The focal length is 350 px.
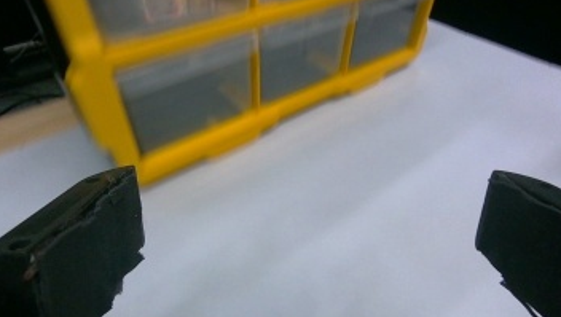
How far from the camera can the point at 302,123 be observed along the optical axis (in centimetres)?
36.5

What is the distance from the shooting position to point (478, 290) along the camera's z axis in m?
0.238

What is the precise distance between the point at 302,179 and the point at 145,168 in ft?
0.431

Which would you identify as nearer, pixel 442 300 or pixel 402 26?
pixel 442 300

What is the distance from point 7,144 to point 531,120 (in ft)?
1.802

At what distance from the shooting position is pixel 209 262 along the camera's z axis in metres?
0.245

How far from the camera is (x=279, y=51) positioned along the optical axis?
315mm

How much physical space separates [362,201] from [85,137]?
0.882 feet

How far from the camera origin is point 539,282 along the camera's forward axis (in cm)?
7.3

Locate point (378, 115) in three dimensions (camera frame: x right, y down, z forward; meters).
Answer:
(0.107, -0.047, 0.382)

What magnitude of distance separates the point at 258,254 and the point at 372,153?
15.4 centimetres

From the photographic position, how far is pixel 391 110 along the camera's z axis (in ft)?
1.280

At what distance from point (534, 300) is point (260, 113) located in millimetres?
282

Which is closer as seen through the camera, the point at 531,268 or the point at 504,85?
the point at 531,268

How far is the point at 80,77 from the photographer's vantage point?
209 mm

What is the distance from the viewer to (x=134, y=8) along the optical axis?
8.52 inches

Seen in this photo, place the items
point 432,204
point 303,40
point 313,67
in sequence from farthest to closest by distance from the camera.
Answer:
point 313,67
point 303,40
point 432,204

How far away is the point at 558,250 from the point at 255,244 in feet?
0.683

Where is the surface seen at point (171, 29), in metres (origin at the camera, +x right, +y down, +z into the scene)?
(-0.075, -0.088, 0.239)

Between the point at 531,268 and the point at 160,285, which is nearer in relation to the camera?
the point at 531,268

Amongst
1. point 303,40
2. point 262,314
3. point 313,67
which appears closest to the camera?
point 262,314

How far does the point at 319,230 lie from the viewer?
0.268m

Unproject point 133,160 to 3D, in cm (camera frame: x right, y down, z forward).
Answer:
(-11.3, 0.1, 26.4)
